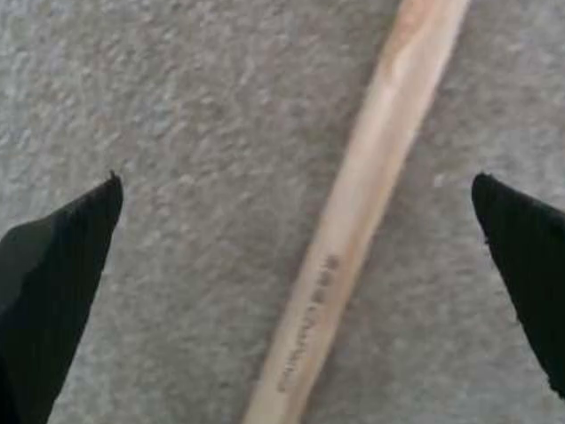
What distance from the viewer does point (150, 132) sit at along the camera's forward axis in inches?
5.91

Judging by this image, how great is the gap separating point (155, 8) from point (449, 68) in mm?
100

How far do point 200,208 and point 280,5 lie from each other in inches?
2.31

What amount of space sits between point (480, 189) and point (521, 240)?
0.063 ft

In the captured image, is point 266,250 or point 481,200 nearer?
point 481,200

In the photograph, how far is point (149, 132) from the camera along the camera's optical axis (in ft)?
0.493

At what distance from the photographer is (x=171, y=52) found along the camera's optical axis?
0.148 m

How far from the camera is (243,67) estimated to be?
0.480 ft

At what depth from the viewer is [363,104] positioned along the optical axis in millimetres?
134

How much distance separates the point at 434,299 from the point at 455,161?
3.5 cm

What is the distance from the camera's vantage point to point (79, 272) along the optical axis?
99 millimetres

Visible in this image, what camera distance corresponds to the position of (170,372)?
0.510 feet

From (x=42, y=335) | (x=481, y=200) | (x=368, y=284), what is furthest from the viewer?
(x=368, y=284)

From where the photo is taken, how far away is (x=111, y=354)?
0.514ft

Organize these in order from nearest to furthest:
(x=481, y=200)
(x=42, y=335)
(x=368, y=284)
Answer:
(x=42, y=335), (x=481, y=200), (x=368, y=284)

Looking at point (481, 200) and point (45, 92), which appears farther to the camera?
point (45, 92)

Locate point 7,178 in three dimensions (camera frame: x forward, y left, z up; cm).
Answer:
(15.6, 10.3, 0.9)

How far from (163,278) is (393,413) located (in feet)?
0.286

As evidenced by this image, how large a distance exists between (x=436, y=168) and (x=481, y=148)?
0.015 metres

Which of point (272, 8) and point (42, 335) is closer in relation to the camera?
point (42, 335)

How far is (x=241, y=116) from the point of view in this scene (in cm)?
14.7

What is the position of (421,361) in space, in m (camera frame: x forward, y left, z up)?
(0.148, -0.047, -0.038)

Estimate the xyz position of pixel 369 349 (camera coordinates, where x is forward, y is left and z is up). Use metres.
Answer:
(0.149, -0.029, -0.035)
